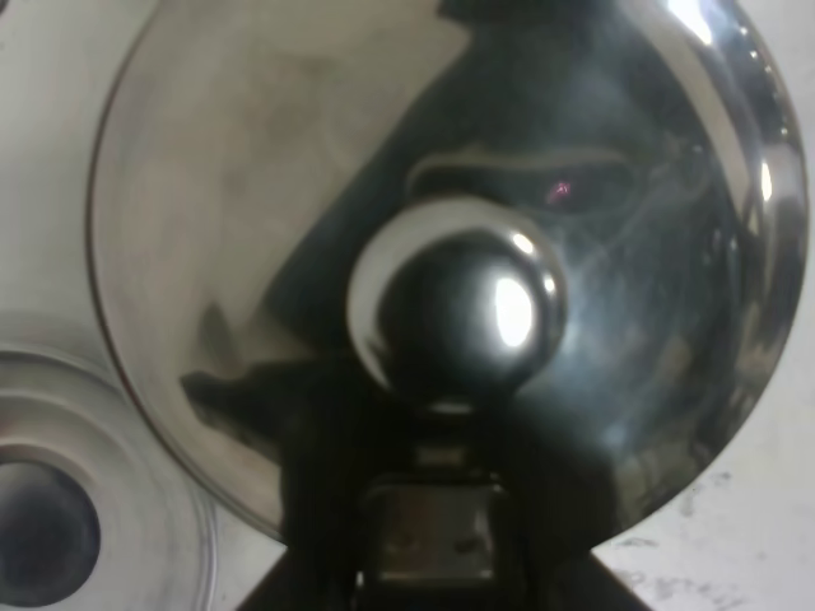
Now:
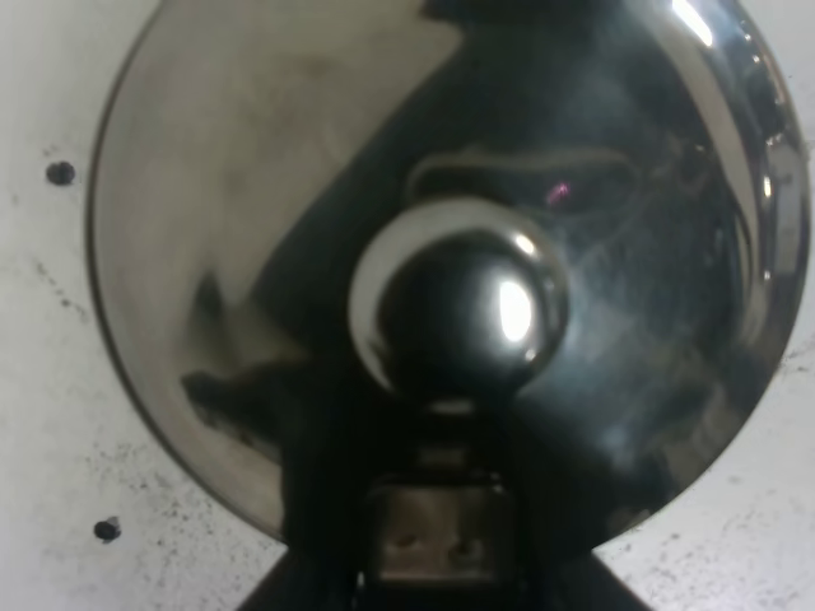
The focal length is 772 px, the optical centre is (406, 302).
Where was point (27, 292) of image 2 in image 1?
out of view
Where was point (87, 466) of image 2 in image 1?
out of view
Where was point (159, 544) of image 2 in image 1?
out of view
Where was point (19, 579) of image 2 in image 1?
out of view
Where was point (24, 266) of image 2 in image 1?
out of view
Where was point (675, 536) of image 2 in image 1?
out of view
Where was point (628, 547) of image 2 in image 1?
out of view
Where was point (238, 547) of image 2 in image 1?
out of view
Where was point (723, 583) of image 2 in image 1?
out of view
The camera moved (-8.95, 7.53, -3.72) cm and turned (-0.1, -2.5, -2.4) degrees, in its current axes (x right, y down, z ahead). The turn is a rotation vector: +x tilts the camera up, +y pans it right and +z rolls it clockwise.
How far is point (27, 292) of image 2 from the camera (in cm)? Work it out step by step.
Same point in image 1: out of view, so can't triangulate
Depth ≈ 23.5 cm
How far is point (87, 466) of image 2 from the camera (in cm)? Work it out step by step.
Same point in image 1: out of view, so can't triangulate
Depth ≈ 23.8 cm
